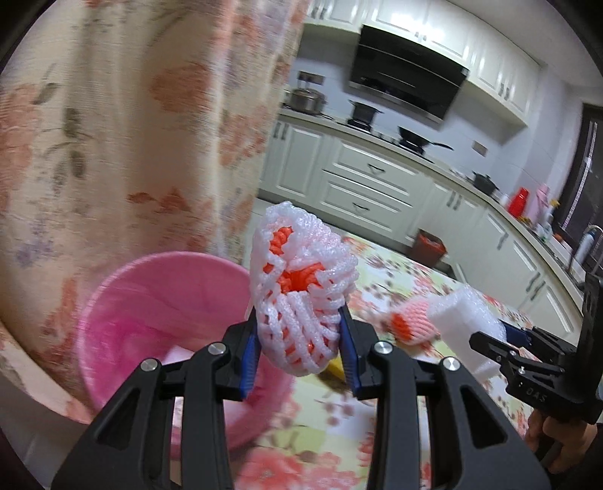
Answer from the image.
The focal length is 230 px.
pixel (293, 267) distance to camera: 0.11 m
distance from camera to pixel (461, 248): 1.62 m
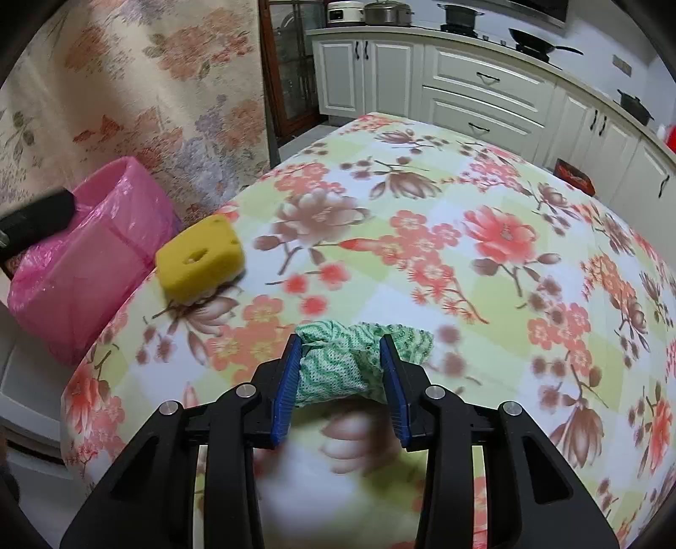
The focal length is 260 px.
pixel (229, 304) distance to camera: 0.17 m
distance from camera to pixel (419, 129): 0.32 m
